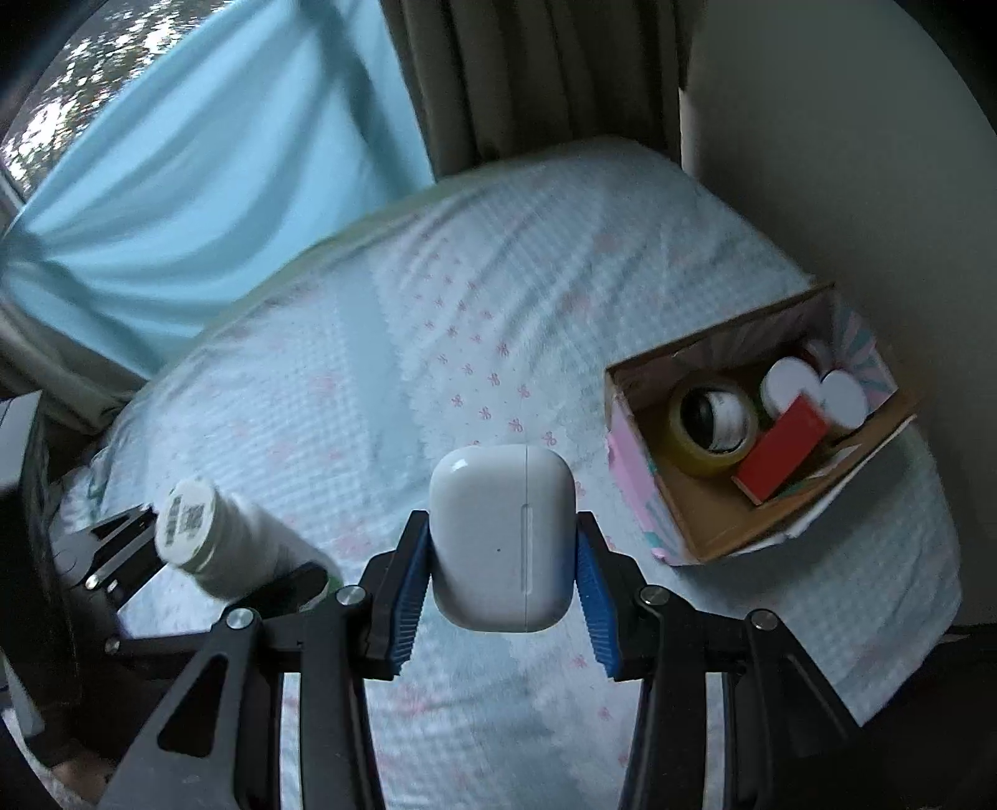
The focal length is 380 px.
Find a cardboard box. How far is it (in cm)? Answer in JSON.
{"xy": [718, 521], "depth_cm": 30.8}
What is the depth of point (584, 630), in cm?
30.4
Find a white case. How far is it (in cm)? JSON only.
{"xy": [500, 505], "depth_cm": 10.4}
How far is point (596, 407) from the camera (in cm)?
38.6
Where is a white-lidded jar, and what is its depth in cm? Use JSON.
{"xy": [226, 541], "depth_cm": 10.5}
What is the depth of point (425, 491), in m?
0.389
